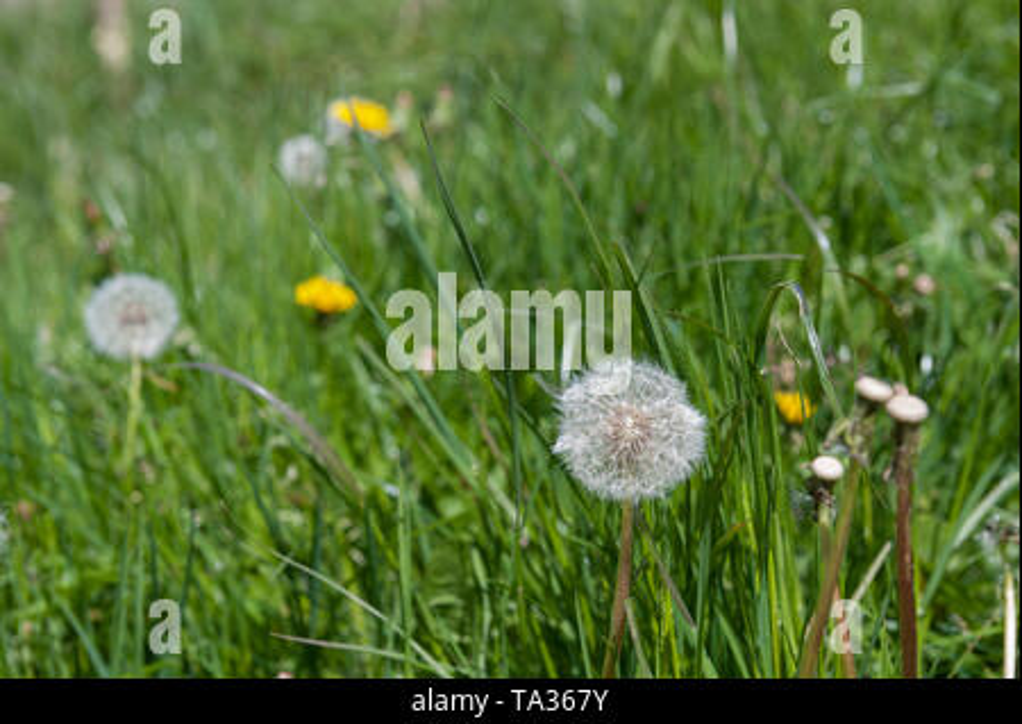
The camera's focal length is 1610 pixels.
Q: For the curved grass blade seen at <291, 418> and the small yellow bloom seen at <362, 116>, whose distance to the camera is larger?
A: The small yellow bloom
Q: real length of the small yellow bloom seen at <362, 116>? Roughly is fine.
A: About 4 cm
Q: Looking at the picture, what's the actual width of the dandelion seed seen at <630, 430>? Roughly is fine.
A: About 5 cm
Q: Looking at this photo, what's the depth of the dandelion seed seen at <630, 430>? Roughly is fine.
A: About 50 cm
